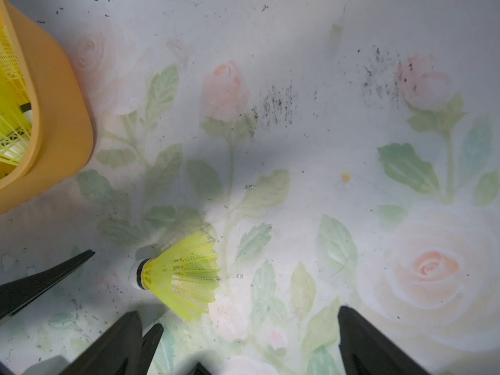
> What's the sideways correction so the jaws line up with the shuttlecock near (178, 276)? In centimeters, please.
Best guess: 5.2 cm left.
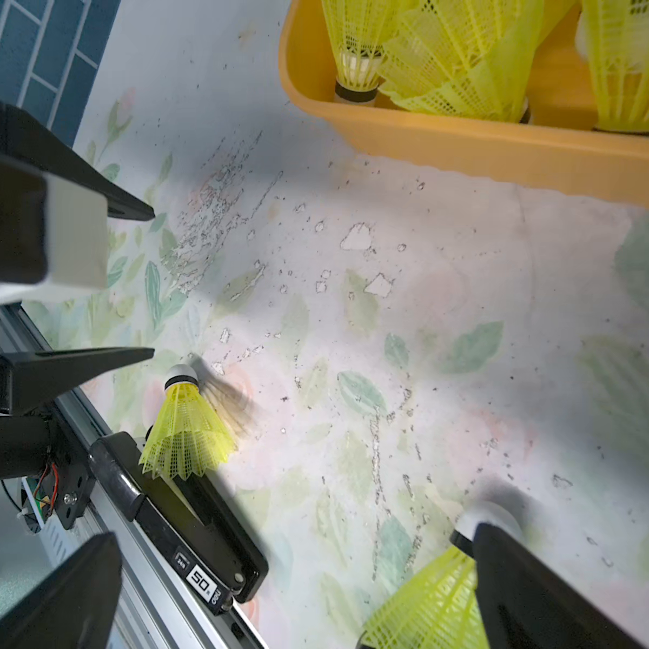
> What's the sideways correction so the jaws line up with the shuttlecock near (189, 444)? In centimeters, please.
Best guess: 7.2 cm left.
